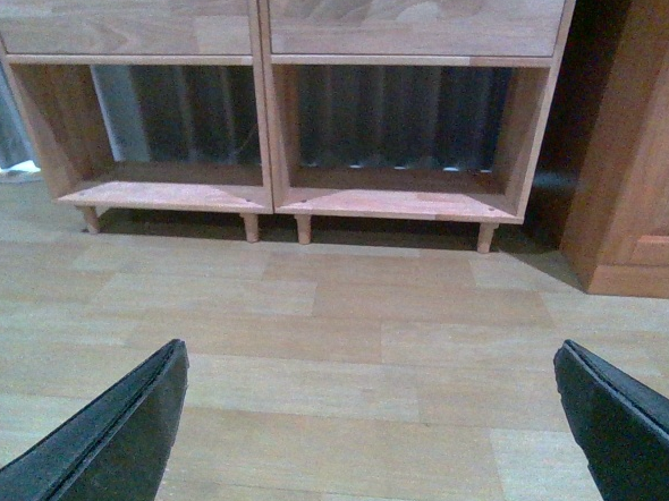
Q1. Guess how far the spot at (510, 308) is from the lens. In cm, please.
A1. 97.7

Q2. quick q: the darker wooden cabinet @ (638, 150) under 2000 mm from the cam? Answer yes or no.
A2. Yes

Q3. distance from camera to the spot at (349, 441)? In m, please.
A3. 0.701

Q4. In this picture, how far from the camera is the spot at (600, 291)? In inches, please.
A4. 39.4

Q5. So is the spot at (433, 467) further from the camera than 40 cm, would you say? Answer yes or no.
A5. Yes

